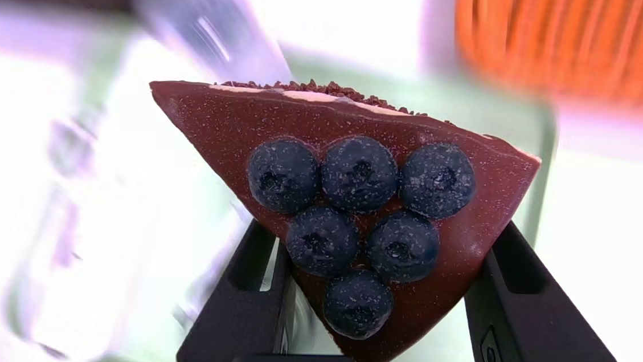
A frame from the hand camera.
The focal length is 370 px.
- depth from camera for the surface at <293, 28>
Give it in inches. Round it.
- 13 inches
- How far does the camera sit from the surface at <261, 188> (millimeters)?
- 82 millimeters
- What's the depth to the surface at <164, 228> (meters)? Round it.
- 0.30 meters
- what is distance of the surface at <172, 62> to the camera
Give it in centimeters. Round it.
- 34 centimeters
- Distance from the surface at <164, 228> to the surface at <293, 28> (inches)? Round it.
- 8 inches
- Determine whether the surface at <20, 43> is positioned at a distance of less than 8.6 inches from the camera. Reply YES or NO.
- NO
